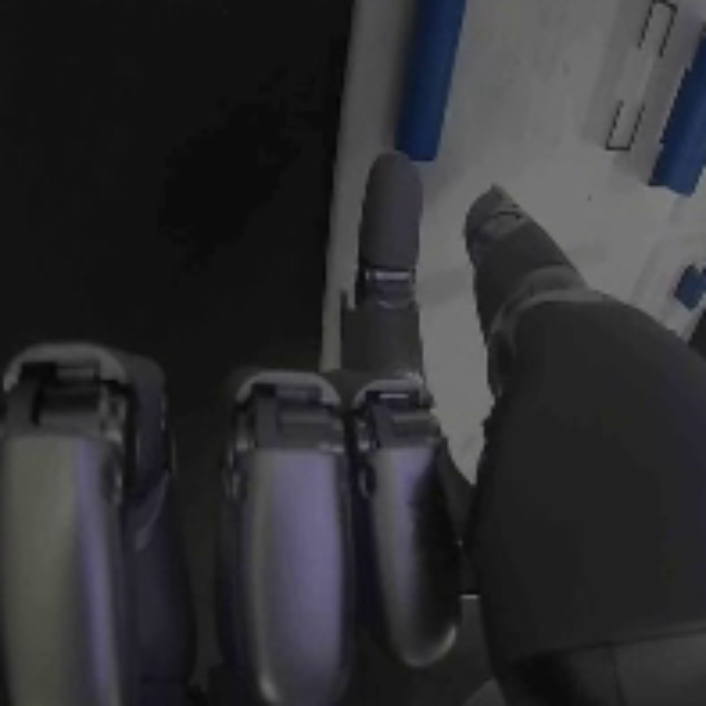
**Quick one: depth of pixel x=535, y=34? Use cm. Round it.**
It's 15 cm away.

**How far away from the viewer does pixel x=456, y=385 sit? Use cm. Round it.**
Roughly 22 cm.

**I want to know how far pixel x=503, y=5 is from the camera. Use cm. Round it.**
The camera is 14 cm from pixel x=503, y=5.

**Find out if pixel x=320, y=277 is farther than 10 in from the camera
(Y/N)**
N.

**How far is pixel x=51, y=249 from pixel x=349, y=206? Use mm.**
Roughly 92 mm in a straight line.

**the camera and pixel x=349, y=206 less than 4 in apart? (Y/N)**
N.

